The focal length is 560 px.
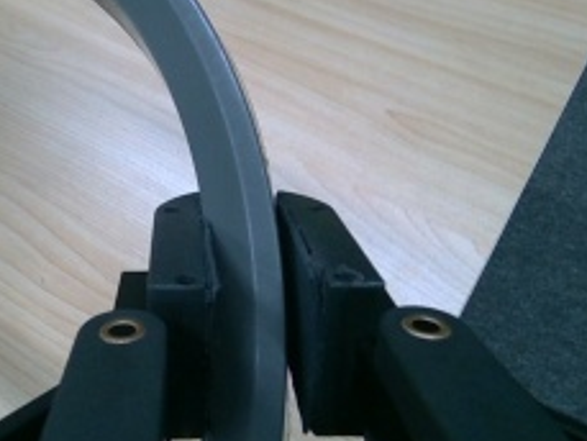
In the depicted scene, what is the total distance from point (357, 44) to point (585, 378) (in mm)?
797

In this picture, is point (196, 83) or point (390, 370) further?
point (196, 83)

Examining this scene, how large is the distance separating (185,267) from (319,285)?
0.061ft

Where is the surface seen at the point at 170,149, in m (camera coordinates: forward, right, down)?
(0.316, -0.072, -0.041)

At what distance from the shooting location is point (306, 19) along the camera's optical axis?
36.9 centimetres

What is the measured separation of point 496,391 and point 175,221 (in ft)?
0.171

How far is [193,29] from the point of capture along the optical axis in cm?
9.8

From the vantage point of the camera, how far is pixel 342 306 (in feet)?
0.250

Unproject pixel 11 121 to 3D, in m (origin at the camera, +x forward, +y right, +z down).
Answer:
(0.325, -0.177, -0.062)

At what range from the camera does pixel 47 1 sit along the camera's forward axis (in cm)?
37.9

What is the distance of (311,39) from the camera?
0.359 metres

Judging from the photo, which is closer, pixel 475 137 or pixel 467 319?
pixel 475 137

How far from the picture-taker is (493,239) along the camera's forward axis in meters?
0.294

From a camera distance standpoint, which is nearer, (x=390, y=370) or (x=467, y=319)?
(x=390, y=370)

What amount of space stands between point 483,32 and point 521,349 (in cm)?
72.6

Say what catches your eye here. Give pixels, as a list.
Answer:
- grey ring (188, 62)

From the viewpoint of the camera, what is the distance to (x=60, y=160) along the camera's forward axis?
311mm

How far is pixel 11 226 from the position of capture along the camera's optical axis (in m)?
0.289
